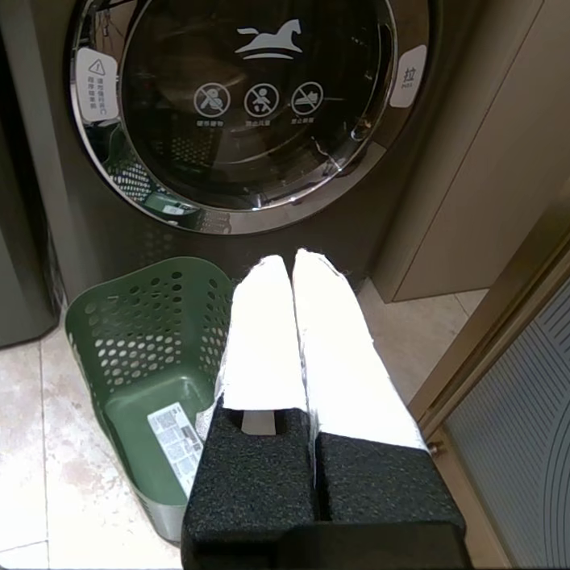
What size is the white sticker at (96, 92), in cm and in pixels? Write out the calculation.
True size ≈ 9.2 cm
Opposite edges: (95, 51), (97, 121)
Size in pixels = sqrt((97 - 95)^2 + (121 - 51)^2) = 70 px
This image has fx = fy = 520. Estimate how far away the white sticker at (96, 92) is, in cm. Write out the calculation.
Depth = focal length * true size / size in pixels = 520 * 9.2 / 70 = 68.3 cm
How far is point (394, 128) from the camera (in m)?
0.843
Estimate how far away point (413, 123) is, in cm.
85.7
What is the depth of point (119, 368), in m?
0.973
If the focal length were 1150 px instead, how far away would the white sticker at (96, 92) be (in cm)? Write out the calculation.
Depth = focal length * true size / size in pixels = 1150 * 9.2 / 70 = 151.1 cm
